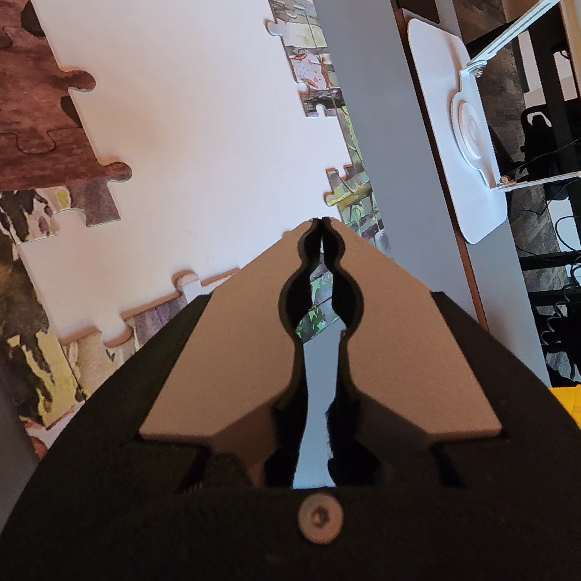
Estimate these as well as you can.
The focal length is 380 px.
Estimate the camera's range to the spot at pixel (505, 94). Measure in feet.
=> That's 10.0ft.
distance from camera to the white base plate near (441, 97)? Measure in feet.
=> 1.1ft or so.
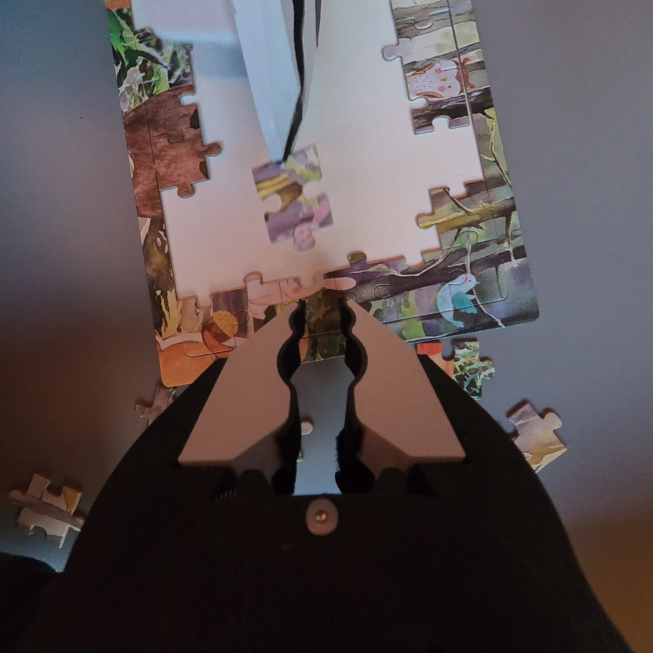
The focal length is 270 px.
Estimate the camera's range to the grey table near (583, 177). Measure in feet.
=> That's 0.5ft.
distance from camera to the spot at pixel (492, 289)? Measure in feet.
=> 0.5ft or so.
